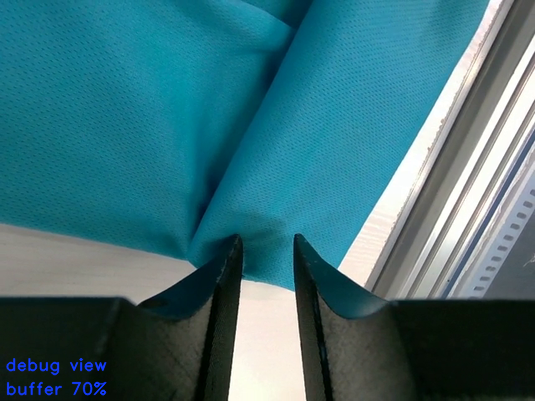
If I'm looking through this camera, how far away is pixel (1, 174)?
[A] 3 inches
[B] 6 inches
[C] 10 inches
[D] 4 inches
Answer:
[D]
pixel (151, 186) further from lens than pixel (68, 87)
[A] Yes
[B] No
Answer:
[A]
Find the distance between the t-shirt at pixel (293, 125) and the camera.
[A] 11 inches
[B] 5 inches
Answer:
[B]
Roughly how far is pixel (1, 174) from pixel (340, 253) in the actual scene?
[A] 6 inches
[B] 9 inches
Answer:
[A]
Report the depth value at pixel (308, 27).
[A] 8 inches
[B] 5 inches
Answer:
[B]
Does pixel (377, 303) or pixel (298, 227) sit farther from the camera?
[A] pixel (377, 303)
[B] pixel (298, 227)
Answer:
[B]
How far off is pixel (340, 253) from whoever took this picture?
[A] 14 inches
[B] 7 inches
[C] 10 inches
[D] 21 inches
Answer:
[B]
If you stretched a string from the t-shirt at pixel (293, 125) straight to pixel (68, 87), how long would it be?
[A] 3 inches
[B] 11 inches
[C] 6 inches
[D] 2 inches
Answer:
[A]
